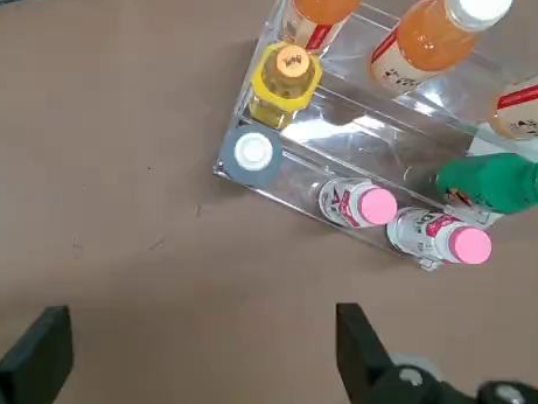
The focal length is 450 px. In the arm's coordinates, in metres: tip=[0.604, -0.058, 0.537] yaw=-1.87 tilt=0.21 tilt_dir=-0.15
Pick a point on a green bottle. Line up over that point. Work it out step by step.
Green bottle: at (502, 182)
Spot straight below the gripper: (239, 217)
Gap right in the picture ≈ 0.271 m
Gap up in the picture ≈ 0.047 m
Picture right, in the arm's axes = (cos(yaw), sin(yaw)) = (cos(-1.87), sin(-1.87)) = (-0.295, -0.956)
Picture up, in the arm's axes = (-sin(yaw), cos(yaw)) = (0.956, -0.295)
Move = gap right × picture right + gap up × picture up = 0.271 × (-0.295, -0.956) + 0.047 × (0.956, -0.295) = (-0.035, -0.273) m
Goal = tip + move = (0.604, -0.058) + (-0.035, -0.273) = (0.569, -0.331) m
Distance to move = √((-0.035)² + (-0.273)²) = 0.275 m
Lined up before the move (within 0.02 m)? 0.275 ≥ 0.02, so no
